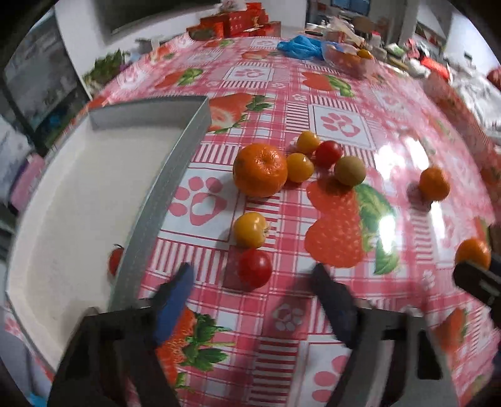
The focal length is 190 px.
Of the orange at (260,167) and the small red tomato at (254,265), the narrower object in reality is the small red tomato.
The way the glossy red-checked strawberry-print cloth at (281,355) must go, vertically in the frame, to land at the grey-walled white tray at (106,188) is up.
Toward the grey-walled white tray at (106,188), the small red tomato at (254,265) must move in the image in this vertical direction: up.
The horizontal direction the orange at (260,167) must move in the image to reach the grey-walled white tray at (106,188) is left.
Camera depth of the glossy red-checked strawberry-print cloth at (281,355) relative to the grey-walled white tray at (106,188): closer.
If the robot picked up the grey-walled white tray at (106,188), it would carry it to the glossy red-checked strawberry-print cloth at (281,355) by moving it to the right in the frame.
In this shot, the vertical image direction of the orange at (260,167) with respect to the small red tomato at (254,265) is up.
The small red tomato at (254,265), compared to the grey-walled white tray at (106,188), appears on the right side in the image.
